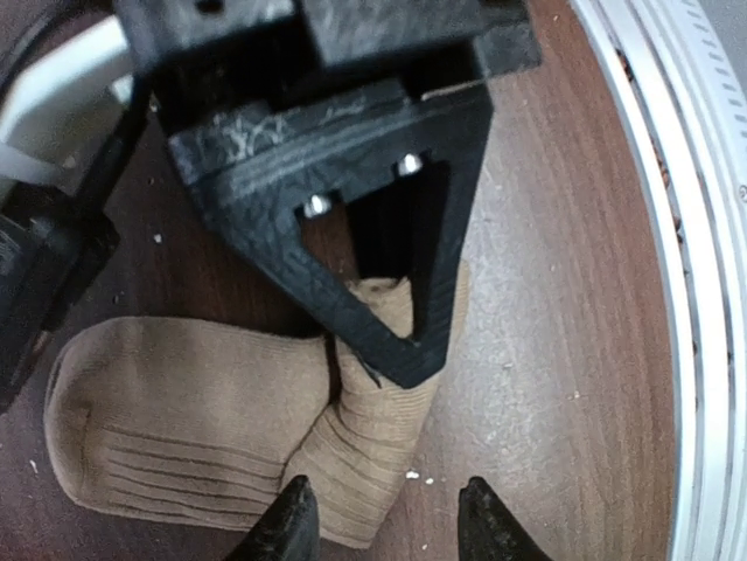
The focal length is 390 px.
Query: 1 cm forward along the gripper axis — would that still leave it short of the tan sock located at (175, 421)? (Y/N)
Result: Y.
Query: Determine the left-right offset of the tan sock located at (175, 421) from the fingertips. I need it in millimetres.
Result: Maybe 73 mm to the left.
